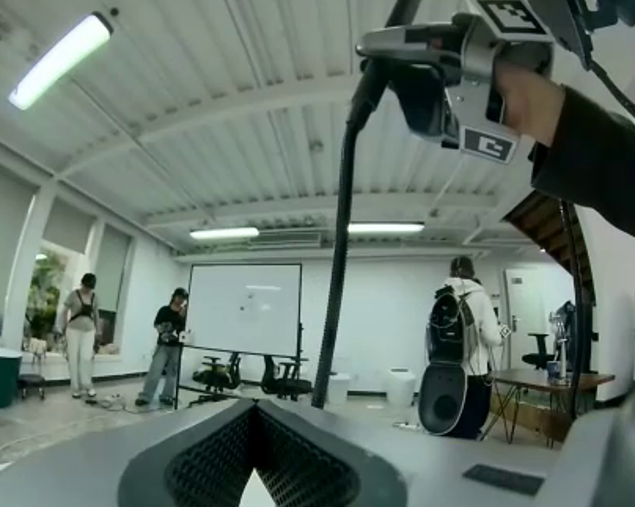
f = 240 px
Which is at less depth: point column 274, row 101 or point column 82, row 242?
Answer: point column 274, row 101
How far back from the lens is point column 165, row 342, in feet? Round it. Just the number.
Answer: 7
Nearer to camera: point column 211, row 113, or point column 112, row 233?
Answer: point column 211, row 113
